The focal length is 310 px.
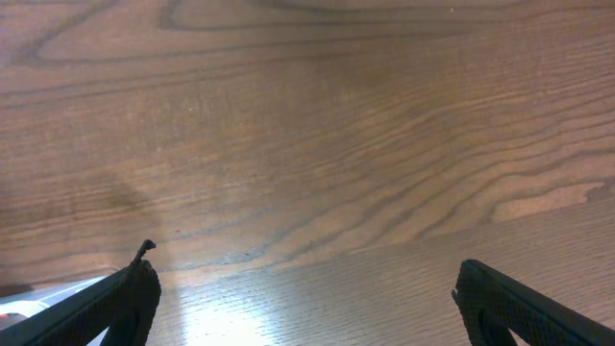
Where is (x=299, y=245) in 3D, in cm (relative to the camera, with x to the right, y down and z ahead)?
(-0.5, 7.1, 30.0)

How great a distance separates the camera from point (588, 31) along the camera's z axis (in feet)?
1.077

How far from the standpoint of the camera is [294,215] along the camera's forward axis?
301 millimetres

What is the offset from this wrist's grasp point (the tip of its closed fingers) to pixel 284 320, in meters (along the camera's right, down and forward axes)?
(-0.019, 0.107, 0.201)

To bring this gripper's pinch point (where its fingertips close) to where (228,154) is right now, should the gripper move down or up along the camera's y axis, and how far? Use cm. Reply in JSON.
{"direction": "up", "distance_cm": 5.2}

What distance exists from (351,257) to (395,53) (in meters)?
0.209

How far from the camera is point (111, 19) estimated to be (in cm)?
30.3

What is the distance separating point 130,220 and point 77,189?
0.058 meters

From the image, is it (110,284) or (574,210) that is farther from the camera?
(574,210)

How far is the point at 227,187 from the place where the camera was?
11.82 inches

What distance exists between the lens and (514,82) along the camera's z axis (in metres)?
0.321

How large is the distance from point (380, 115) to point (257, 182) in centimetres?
13.8

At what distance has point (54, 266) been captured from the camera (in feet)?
0.949

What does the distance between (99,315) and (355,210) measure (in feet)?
0.831

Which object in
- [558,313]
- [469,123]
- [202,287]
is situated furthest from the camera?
[469,123]

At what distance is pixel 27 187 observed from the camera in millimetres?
292

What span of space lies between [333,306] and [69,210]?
268mm

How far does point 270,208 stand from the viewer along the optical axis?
0.301 meters

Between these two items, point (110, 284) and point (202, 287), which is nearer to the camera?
point (110, 284)

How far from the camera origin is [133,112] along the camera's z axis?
11.82 inches

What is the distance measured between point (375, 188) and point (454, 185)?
0.080 meters

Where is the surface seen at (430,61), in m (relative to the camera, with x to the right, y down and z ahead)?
(0.128, -0.112, 0.317)

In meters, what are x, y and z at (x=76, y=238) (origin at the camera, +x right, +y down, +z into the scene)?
(-0.216, 0.063, 0.292)

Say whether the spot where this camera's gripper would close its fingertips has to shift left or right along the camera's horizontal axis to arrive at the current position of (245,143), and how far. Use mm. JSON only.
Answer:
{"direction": "left", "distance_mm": 57}

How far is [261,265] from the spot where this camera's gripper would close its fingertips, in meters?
0.214

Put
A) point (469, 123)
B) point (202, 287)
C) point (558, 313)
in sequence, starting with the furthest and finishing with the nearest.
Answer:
point (469, 123) → point (202, 287) → point (558, 313)
